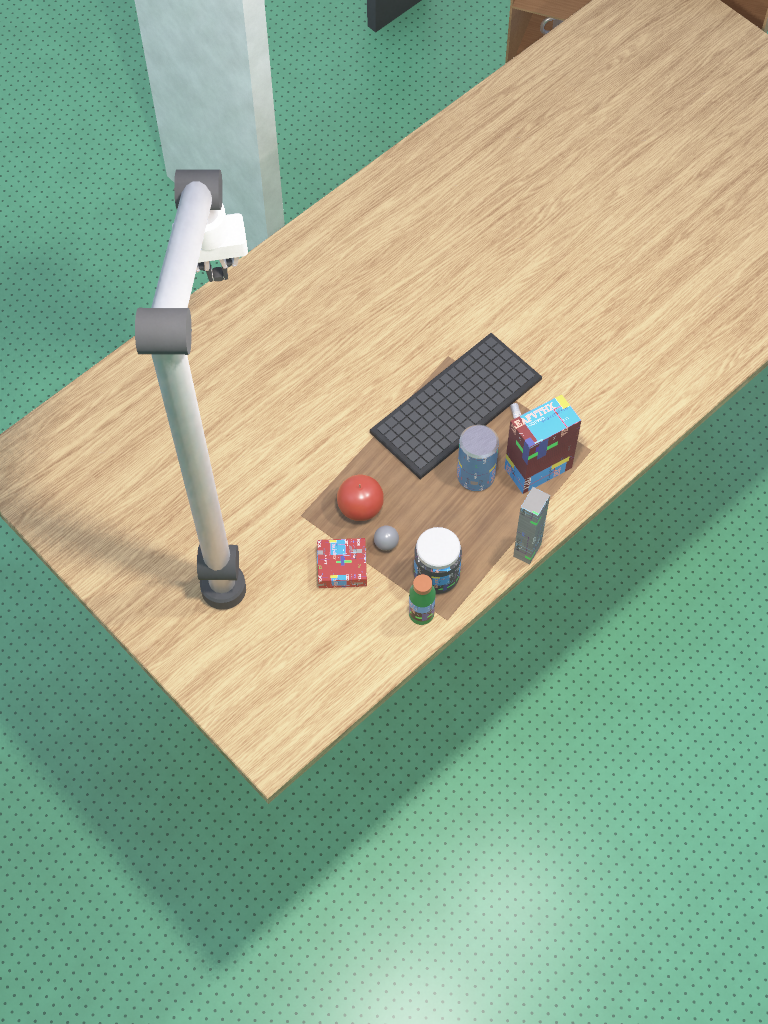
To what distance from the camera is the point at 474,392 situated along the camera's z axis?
292.5 centimetres

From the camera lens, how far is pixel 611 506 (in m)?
3.78

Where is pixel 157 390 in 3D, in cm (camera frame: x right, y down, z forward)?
(-40.6, -21.8, 295.0)

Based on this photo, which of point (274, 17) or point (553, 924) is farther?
point (274, 17)

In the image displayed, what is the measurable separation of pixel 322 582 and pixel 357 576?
5.9 centimetres

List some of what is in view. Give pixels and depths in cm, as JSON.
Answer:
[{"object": "bottle", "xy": [422, 600], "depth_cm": 265.5}]

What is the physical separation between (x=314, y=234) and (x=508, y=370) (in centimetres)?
47.5

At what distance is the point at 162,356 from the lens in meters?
2.04

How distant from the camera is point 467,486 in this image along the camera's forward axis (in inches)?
111.79

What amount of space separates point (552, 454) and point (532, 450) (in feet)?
0.23

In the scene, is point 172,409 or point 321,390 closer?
point 172,409

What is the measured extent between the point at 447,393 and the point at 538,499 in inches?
14.44

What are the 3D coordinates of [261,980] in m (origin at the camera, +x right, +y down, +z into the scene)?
(-0.244, 0.933, 3.280)

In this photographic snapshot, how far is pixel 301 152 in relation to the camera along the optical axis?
13.989 feet

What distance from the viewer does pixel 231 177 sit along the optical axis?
12.813 ft

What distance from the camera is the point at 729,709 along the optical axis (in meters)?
3.54

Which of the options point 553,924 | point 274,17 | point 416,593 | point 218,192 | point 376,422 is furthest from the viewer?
point 274,17

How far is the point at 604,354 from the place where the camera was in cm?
298.3
